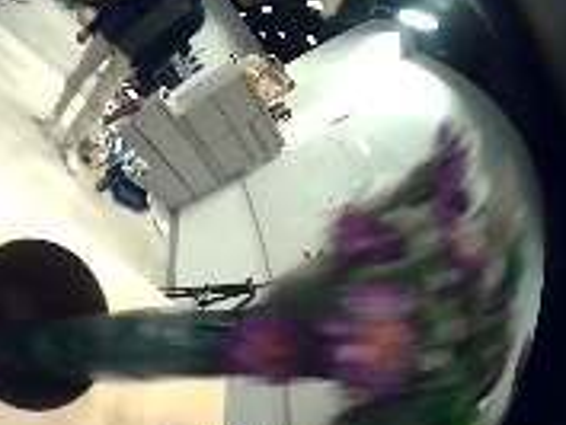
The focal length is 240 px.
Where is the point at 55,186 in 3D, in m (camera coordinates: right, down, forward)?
(-1.166, -0.182, 0.899)

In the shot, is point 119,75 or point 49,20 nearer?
point 119,75

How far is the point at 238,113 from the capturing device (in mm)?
1840

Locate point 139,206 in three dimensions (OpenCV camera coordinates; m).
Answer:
(-1.021, -0.063, 1.591)

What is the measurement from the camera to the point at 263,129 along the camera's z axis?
6.543 feet

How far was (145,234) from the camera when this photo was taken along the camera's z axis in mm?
1612

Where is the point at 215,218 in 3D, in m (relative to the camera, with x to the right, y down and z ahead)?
(-0.514, 0.049, 1.930)

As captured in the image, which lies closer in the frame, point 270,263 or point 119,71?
point 119,71

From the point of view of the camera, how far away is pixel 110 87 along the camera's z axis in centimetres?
108.4

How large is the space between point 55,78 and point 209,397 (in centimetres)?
257.3

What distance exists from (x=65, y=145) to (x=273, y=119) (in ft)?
5.147

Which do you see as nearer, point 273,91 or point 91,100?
point 91,100

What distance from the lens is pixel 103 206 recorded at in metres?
1.263

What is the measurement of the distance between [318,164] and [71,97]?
176.2 centimetres

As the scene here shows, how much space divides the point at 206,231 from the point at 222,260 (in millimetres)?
340

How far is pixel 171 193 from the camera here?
204.8cm

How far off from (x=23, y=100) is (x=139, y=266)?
4.813 feet

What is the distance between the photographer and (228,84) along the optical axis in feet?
5.525

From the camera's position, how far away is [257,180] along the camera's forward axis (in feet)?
6.715

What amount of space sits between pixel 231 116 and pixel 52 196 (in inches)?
55.57

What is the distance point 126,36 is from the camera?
3.160 feet
